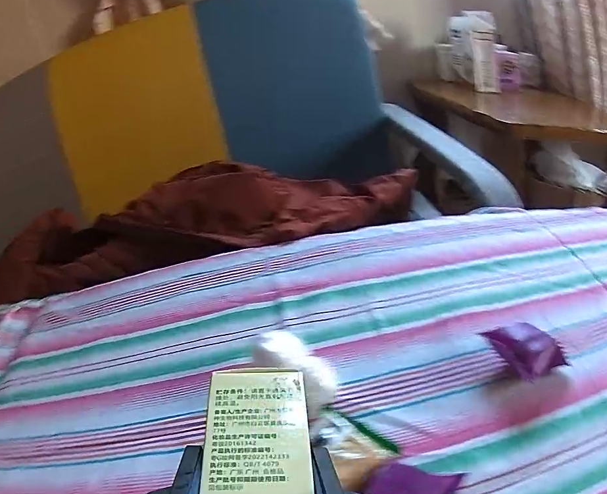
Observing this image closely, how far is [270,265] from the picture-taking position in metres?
0.415

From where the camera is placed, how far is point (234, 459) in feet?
0.302

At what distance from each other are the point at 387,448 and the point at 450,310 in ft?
0.498

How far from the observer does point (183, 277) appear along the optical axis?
16.46 inches

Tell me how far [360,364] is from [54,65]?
38.99 inches

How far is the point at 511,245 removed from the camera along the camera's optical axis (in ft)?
1.324

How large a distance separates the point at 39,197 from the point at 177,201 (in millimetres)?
581

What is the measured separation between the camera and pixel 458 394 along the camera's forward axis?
255 mm

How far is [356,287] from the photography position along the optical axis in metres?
0.368

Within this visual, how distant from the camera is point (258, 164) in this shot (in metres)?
0.904

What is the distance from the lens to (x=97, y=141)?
84.6cm

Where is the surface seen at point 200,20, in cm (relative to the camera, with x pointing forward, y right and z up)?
(81.4, -21.0, 54.2)

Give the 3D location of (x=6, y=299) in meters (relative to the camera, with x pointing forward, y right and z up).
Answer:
(0.512, -0.465, -0.055)

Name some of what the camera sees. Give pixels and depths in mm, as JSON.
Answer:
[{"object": "wooden desk", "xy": [519, 114], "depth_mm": 804}, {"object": "maroon jacket", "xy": [223, 207], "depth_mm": 535}, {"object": "narrow cream-and-green carton", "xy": [256, 483], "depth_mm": 85}]

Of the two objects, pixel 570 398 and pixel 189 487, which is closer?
pixel 189 487

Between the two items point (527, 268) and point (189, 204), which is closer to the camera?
point (527, 268)

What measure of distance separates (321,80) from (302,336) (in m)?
0.716

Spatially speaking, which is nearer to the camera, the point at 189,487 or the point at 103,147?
the point at 189,487
